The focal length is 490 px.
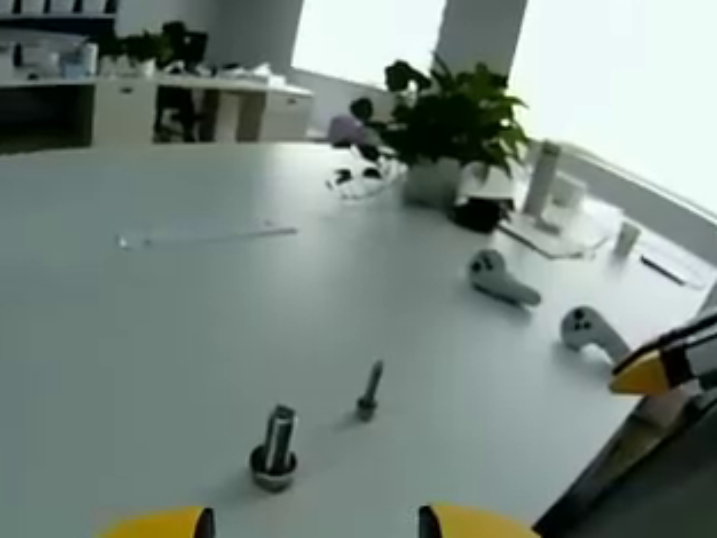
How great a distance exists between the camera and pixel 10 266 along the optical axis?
506 mm

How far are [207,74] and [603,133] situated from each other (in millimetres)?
2930

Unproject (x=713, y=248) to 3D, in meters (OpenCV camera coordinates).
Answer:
(1.807, -0.132, 1.977)

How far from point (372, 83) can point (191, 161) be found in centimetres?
291.1

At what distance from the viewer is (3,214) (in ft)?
2.089

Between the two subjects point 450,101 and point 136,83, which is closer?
point 450,101

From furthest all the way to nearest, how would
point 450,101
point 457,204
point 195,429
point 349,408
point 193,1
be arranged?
point 193,1 → point 457,204 → point 450,101 → point 349,408 → point 195,429

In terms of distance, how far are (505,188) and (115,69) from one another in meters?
3.008

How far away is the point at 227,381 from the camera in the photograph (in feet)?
1.419

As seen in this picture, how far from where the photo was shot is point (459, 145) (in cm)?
107.4

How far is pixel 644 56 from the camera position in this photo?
212.4 cm

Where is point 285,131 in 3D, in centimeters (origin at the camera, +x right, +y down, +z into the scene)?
(-54.6, -105.8, 359.5)

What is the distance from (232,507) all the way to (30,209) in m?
0.645

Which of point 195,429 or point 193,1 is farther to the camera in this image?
point 193,1

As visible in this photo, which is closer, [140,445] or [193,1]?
[140,445]

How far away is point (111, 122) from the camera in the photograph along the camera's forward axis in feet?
8.898

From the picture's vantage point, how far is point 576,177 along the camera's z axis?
2.527 meters

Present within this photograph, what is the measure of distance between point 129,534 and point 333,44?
4362 mm

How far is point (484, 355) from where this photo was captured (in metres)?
0.581

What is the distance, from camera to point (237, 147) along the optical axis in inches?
50.92

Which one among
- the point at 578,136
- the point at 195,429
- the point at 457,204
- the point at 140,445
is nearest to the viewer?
the point at 140,445

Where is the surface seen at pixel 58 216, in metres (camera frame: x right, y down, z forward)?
(-0.478, -0.092, 0.670)

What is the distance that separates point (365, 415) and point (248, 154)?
989 millimetres
